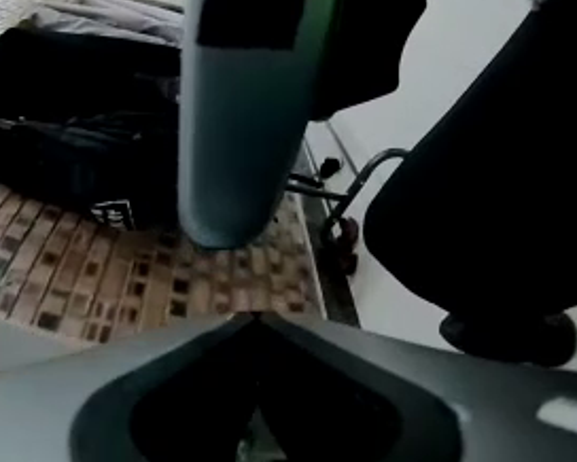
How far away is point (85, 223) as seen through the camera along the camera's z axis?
2.612ft

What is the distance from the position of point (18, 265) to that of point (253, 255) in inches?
25.68

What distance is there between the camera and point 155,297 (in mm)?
774

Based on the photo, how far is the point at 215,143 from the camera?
8.8 cm

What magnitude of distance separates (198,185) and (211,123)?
0.020 m

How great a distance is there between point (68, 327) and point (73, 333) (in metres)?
0.018

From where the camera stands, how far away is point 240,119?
0.281ft

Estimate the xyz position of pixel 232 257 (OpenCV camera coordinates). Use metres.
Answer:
(-0.167, 0.082, 0.961)

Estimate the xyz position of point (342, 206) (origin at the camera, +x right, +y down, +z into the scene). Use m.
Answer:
(0.173, -0.076, 1.021)

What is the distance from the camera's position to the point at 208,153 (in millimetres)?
89

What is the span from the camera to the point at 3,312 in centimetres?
56.8

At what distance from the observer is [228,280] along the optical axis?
90.4 centimetres

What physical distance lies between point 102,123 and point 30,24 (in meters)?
0.454

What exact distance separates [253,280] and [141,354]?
89.3 centimetres

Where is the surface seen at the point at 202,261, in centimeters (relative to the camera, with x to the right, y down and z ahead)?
(-24.3, 9.2, 90.2)

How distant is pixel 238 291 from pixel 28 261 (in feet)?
1.811

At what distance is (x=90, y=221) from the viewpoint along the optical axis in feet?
2.646

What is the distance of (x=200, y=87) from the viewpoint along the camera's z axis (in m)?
0.078
